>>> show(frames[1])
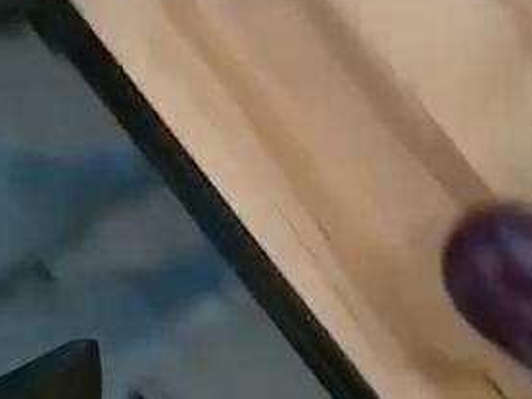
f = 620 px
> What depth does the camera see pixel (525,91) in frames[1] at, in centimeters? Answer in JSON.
{"result_cm": 18.5}
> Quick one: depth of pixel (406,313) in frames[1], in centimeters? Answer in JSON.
{"result_cm": 23.0}
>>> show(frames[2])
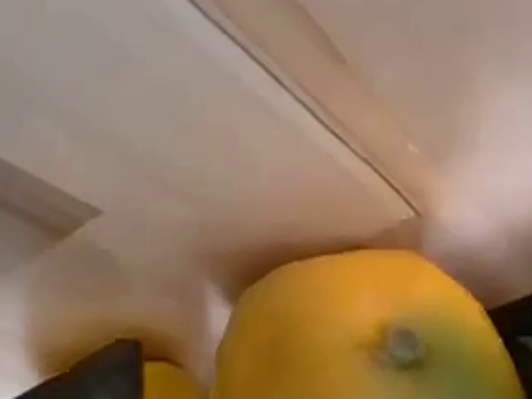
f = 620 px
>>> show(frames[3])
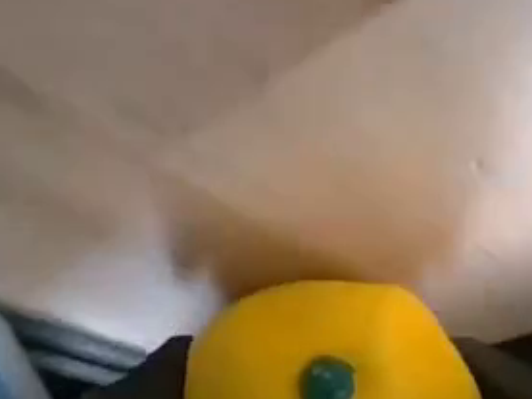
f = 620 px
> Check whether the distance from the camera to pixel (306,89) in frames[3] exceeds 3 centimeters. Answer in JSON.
{"result": true}
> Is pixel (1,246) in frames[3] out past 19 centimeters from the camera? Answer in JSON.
{"result": false}
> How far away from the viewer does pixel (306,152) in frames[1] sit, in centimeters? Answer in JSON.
{"result_cm": 23.5}
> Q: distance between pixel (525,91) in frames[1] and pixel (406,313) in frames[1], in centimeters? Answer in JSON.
{"result_cm": 9.0}
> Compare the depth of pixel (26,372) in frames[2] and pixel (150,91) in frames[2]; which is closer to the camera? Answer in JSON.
{"result": "pixel (150,91) in frames[2]"}
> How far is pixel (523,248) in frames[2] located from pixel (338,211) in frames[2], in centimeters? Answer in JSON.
{"result_cm": 4.4}
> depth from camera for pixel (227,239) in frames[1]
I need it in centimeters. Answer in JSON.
{"result_cm": 26.6}
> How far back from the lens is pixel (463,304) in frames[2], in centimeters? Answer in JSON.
{"result_cm": 10.1}
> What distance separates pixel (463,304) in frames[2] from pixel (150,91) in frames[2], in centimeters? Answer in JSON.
{"result_cm": 6.0}
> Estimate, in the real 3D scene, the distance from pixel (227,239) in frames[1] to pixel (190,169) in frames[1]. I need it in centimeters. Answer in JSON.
{"result_cm": 3.3}
